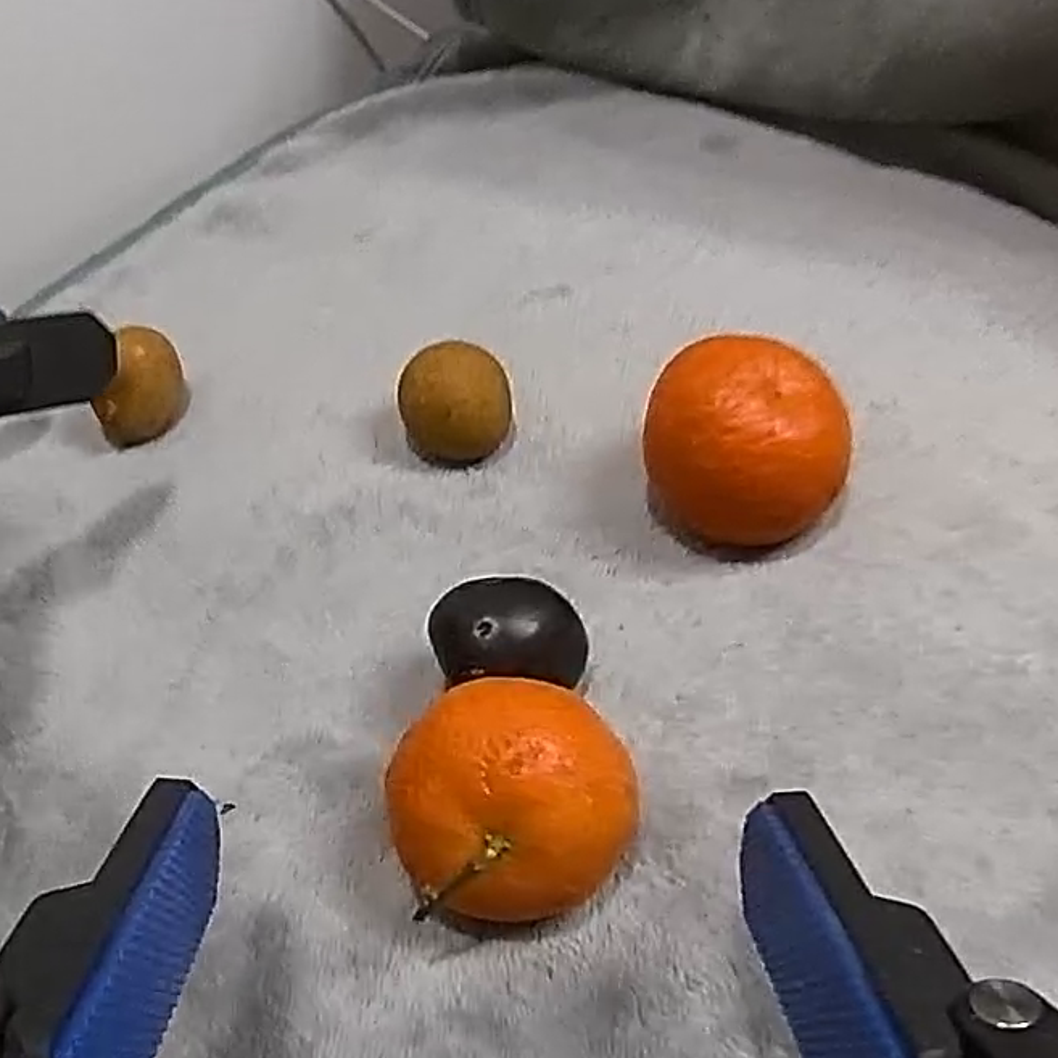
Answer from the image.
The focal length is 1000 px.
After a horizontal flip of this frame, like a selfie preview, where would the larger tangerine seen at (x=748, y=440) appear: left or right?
left
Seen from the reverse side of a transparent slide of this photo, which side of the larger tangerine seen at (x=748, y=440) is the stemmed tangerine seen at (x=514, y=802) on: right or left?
right
